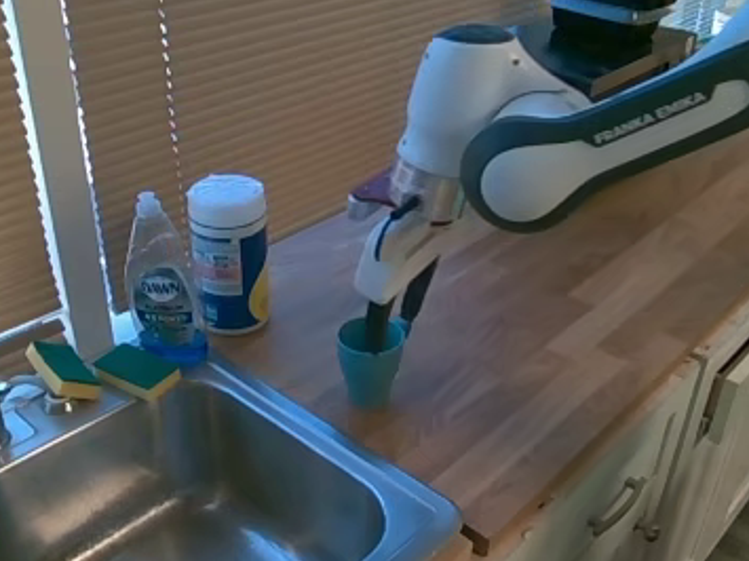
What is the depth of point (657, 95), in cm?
64.1
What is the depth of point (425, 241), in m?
0.873
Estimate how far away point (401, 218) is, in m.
0.820
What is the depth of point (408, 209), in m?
0.819
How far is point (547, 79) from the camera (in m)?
0.769
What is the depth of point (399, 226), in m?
0.818
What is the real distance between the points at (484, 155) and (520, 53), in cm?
12.9
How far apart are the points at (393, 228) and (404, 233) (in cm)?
1.1
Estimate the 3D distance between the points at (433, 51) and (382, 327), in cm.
29.0
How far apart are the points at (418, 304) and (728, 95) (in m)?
0.428
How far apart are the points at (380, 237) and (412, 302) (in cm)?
20.6
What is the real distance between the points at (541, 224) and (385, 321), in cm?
23.6
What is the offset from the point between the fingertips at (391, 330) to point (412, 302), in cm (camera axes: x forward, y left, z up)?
1.8, -2.6, 3.1
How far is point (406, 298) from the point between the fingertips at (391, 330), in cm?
4.5
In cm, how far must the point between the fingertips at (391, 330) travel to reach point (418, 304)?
4.6
